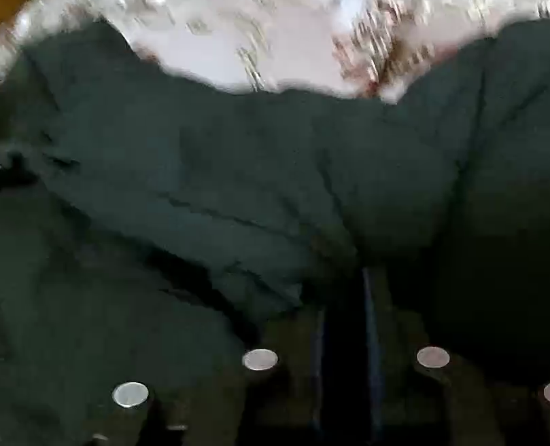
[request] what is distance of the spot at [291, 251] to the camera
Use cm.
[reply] 17.0 centimeters
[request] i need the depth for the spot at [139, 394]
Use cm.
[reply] 7.5 centimeters
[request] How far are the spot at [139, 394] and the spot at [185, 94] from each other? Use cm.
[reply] 20.0 centimeters
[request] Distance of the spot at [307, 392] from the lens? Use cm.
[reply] 7.6 centimeters
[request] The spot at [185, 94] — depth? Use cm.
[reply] 24.0 centimeters
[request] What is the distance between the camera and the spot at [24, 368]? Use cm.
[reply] 16.2 centimeters
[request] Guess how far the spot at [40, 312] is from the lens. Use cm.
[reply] 18.0 centimeters
